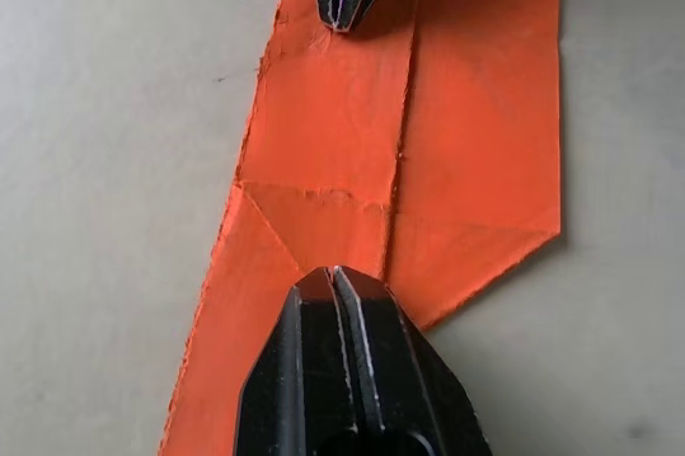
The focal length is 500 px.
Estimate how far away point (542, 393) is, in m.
0.09
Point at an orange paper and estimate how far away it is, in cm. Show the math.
Position in the image: (399, 156)
Opposite edges: (225, 212), (488, 282)
Span in pixels = sqrt((488 - 225)^2 + (282 - 212)^2) = 272 px
True span: about 5.9 cm
Depth = focal length * true span / span in pixels = 500 * 5.9 / 272 = 10.8 cm
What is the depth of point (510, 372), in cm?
9.5
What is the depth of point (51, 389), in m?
0.10
